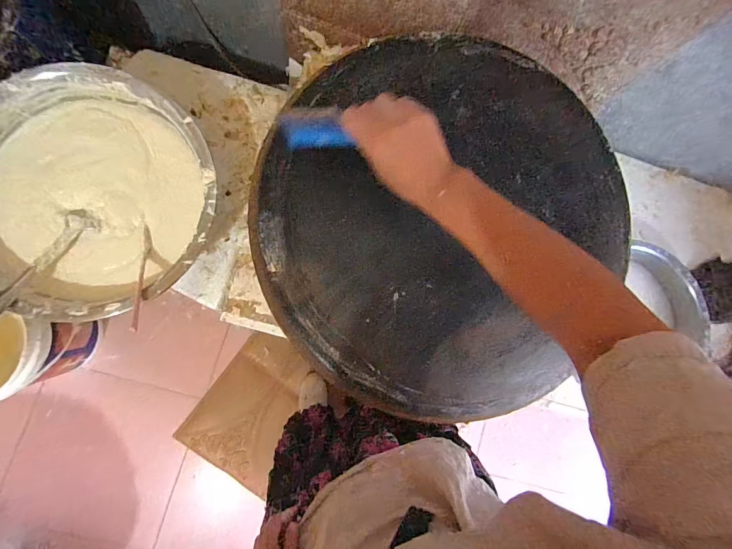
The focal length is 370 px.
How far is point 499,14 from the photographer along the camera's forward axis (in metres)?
0.617

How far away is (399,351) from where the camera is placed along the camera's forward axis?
19.14 inches

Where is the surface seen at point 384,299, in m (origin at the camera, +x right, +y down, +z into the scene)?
(0.025, 0.034, 0.485)

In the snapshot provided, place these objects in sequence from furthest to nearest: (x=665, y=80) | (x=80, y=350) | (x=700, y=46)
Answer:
(x=80, y=350) > (x=665, y=80) > (x=700, y=46)

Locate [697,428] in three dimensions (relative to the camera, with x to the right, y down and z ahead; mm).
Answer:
(207, 96, 229)

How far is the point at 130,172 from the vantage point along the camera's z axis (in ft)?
2.159

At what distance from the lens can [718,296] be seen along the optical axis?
0.867 m

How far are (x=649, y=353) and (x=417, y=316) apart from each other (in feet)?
0.857

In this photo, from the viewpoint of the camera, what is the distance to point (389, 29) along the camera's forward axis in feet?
2.330

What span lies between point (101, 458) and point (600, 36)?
1818mm

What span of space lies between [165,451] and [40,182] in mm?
1026

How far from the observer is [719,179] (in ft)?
2.835

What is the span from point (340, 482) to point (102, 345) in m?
1.056

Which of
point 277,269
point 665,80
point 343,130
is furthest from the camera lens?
point 665,80

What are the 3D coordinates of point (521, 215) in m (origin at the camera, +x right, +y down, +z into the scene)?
(0.154, -0.059, 0.364)

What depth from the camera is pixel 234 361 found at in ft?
4.121

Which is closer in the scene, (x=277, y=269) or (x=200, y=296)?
(x=277, y=269)

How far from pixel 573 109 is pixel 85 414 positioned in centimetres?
162.8

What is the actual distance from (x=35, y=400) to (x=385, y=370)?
1.346 m

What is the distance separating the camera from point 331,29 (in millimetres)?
765

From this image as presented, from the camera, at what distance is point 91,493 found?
128.0cm

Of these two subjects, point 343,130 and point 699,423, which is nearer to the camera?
point 699,423

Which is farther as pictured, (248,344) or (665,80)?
(248,344)
